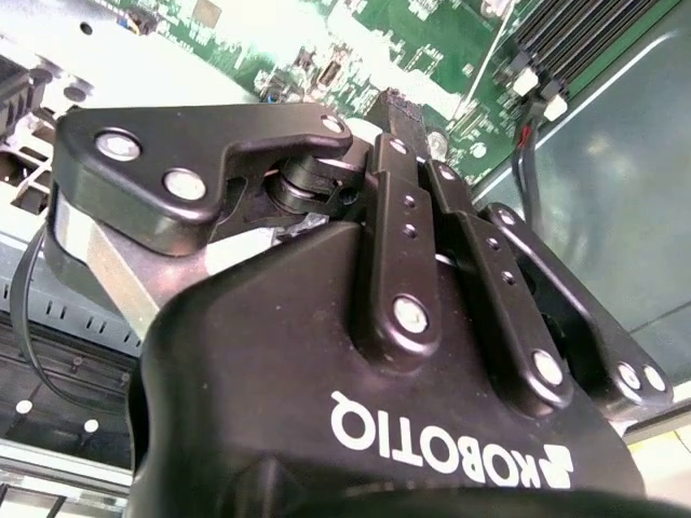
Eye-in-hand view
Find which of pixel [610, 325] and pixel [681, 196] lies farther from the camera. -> It's pixel [681, 196].
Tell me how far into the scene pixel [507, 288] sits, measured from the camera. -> I'd estimate 3.2 in.
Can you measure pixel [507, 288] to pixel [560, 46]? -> My estimate is 6.3 in.
